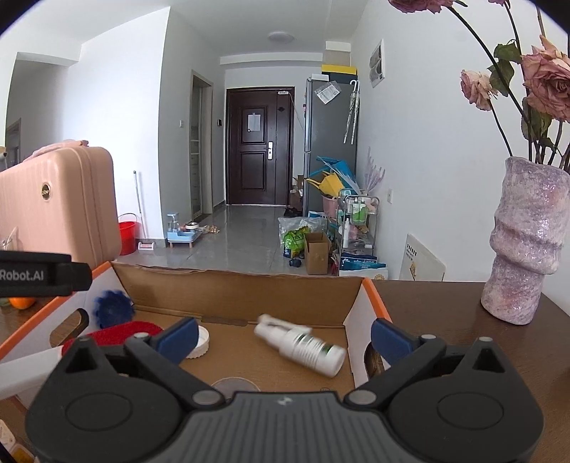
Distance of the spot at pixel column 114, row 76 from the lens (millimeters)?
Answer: 1902 millimeters.
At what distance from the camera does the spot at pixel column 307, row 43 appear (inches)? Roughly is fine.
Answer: 114 inches.
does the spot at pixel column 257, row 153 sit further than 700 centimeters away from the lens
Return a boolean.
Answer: False
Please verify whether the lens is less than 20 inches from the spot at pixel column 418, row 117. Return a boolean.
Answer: False
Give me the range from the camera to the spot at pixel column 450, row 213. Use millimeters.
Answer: 862 millimeters.
